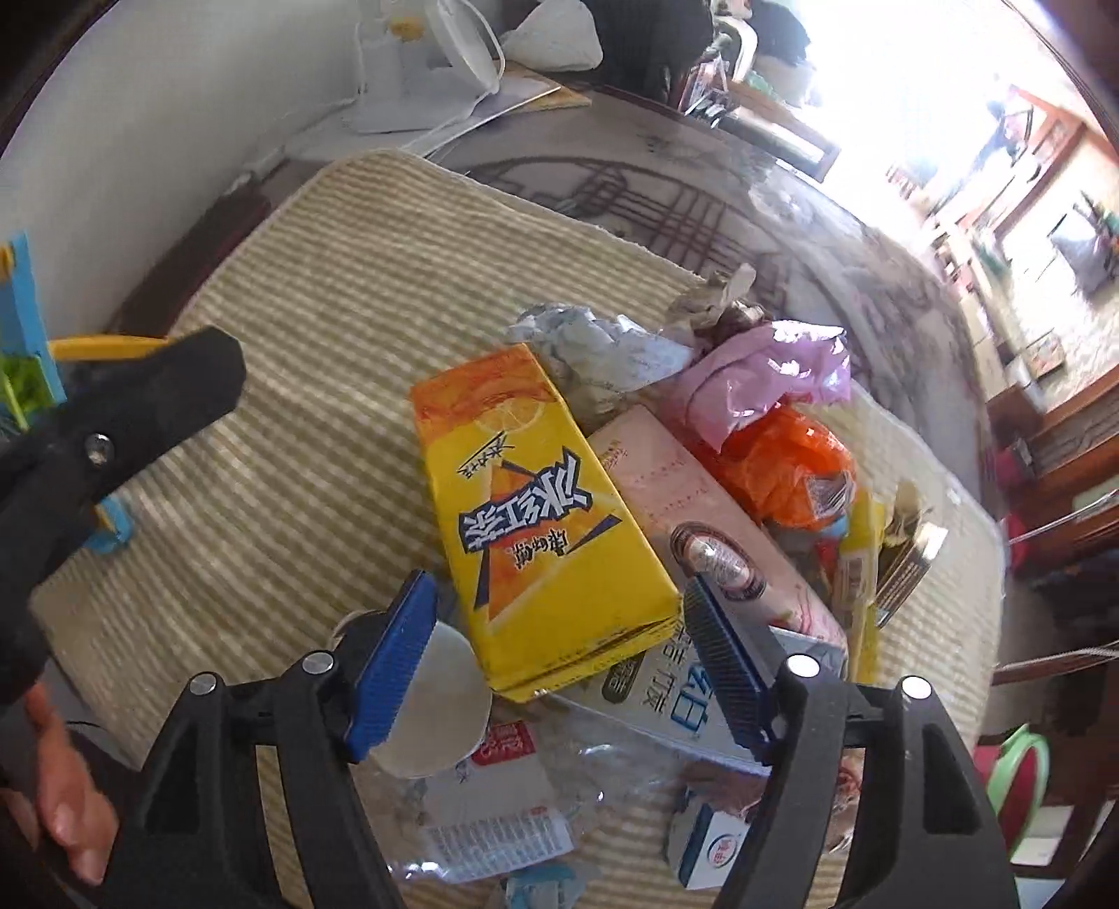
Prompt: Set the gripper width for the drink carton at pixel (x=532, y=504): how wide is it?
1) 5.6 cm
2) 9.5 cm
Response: 1)

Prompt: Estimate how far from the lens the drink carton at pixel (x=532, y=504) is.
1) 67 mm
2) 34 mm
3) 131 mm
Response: 3)

